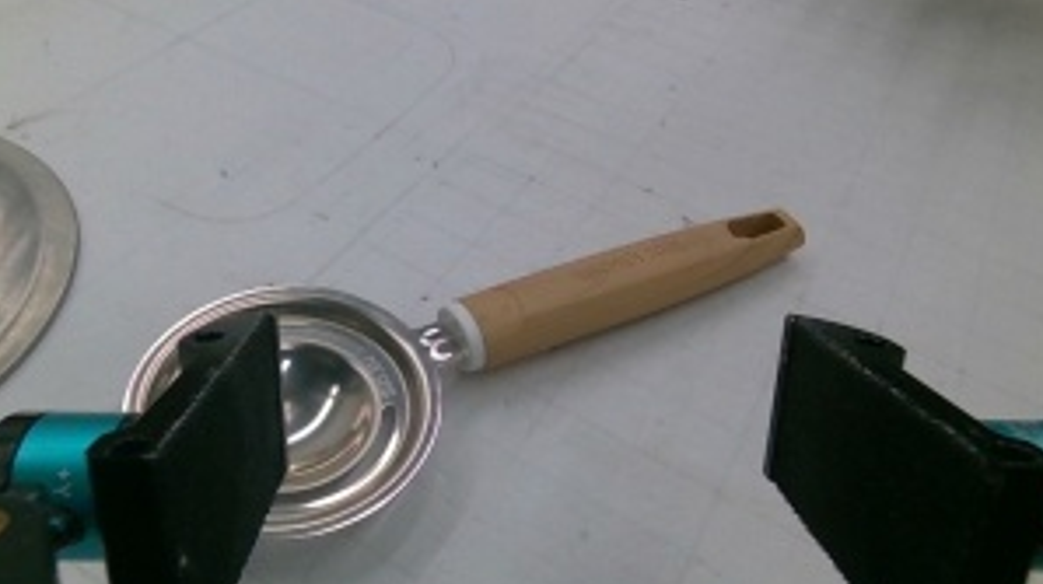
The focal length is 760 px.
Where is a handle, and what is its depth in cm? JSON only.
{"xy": [593, 295], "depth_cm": 20.5}
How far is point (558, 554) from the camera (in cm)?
17.4
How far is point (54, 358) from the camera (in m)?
0.20
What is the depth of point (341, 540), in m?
0.17
